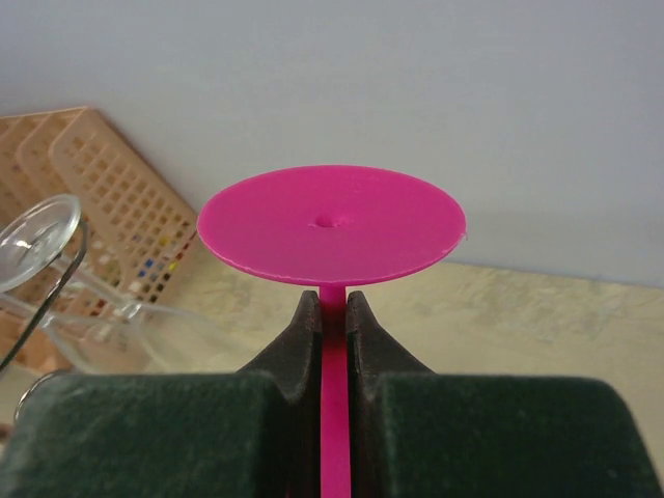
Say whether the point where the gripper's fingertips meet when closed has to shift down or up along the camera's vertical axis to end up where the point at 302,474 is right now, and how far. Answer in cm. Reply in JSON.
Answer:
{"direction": "down", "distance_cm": 1.9}

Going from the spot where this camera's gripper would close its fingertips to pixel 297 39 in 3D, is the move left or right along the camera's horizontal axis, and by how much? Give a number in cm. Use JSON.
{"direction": "left", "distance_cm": 3.4}

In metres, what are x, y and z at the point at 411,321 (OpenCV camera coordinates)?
(0.089, 0.081, 0.499)

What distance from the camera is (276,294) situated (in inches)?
23.57

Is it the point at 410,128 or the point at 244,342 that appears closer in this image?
the point at 410,128

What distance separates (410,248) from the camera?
0.10m

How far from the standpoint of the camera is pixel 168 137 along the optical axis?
54.0 centimetres

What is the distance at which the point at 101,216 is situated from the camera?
564 millimetres

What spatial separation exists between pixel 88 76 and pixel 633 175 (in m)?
0.59

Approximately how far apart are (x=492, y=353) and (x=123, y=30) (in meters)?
0.51

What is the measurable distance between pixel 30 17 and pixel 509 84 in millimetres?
506

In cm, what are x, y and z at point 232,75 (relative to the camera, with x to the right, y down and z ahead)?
(-10.6, -17.9, 40.3)

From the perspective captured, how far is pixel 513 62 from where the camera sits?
287mm

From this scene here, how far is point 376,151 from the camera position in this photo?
1.367 feet

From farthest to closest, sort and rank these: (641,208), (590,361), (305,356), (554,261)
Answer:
1. (554,261)
2. (590,361)
3. (641,208)
4. (305,356)

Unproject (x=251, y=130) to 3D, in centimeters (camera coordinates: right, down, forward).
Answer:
(-10.0, -14.2, 46.4)

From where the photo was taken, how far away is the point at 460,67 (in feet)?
1.00

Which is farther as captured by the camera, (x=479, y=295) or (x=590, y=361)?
(x=479, y=295)

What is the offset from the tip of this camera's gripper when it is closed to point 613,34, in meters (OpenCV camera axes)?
(0.171, -0.152, 0.099)

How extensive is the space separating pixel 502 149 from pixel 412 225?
0.28 meters

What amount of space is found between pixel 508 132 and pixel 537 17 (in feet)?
0.31

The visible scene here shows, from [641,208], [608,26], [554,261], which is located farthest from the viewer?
[554,261]

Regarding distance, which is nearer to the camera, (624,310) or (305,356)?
(305,356)

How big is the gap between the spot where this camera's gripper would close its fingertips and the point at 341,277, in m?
0.06

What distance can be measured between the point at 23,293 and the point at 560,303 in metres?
0.89

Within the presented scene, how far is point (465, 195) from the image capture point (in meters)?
0.42

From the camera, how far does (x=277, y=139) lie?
1.512 ft
